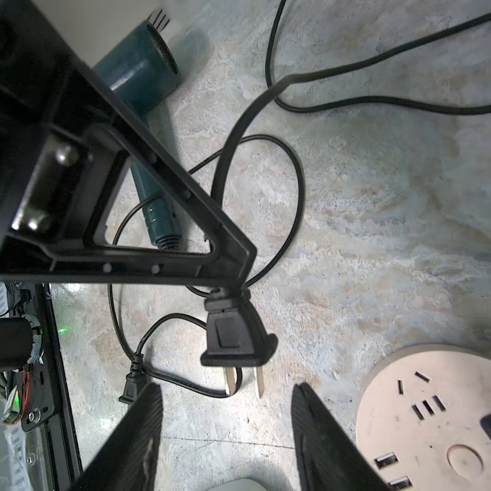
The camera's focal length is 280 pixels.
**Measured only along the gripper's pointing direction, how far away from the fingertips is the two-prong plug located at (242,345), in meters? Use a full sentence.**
For the fingertips to be even with the two-prong plug located at (242,345), the arm must advance 0.009 m.

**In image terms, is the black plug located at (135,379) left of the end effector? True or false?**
true

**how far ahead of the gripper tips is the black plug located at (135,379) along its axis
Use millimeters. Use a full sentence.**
In the gripper's forward direction, the gap from the tips to the black plug located at (135,379) measures 129 mm.

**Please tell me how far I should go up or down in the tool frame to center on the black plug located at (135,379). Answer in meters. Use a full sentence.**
The up/down move of the end effector in its own frame that lines it up with the black plug located at (135,379) is 0.152 m down.

